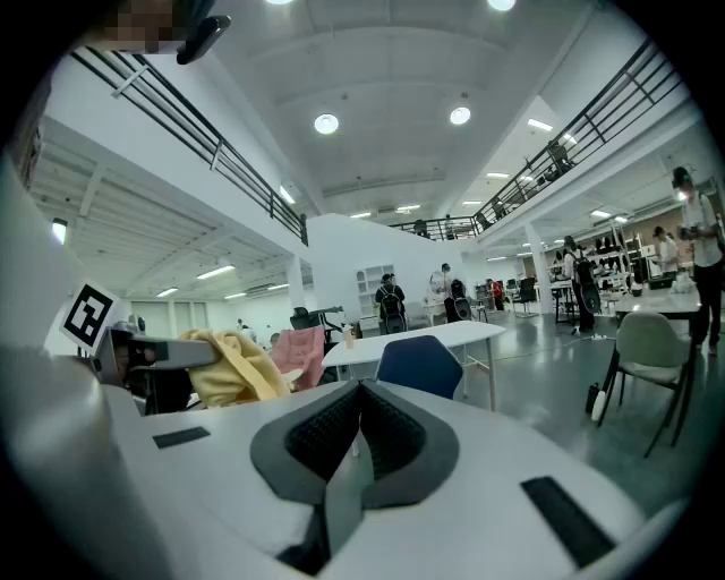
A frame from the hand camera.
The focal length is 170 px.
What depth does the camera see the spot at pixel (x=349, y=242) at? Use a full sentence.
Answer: Looking through the camera, the spot at pixel (x=349, y=242) is about 4.20 metres away.
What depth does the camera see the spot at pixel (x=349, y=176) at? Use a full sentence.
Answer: Looking through the camera, the spot at pixel (x=349, y=176) is about 5.97 metres away.
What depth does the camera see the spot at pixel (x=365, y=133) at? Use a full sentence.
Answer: Looking through the camera, the spot at pixel (x=365, y=133) is about 4.09 metres away.
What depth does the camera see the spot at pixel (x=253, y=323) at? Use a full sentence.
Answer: Looking through the camera, the spot at pixel (x=253, y=323) is about 5.66 metres away.
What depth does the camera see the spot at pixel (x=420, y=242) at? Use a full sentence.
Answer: Looking through the camera, the spot at pixel (x=420, y=242) is about 4.29 metres away.
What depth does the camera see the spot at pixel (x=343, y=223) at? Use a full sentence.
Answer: Looking through the camera, the spot at pixel (x=343, y=223) is about 4.27 metres away.
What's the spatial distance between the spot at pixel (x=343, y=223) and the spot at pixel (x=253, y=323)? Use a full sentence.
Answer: In the real scene, the spot at pixel (x=343, y=223) and the spot at pixel (x=253, y=323) are separated by 4.88 metres, point to point.
